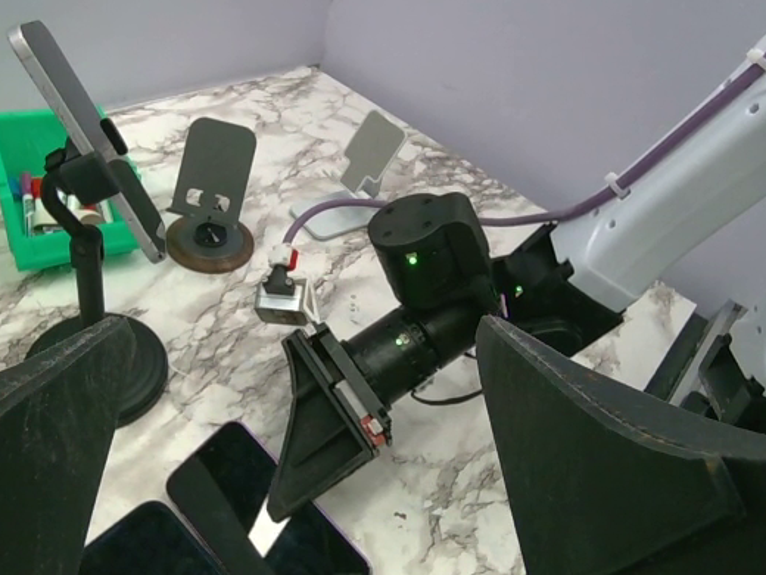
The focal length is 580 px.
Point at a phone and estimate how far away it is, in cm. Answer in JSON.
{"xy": [39, 52], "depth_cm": 29.3}
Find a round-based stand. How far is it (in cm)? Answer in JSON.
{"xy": [146, 379], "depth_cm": 46.5}
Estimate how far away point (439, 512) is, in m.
0.448
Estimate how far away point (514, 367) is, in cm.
12.0
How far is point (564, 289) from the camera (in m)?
0.377
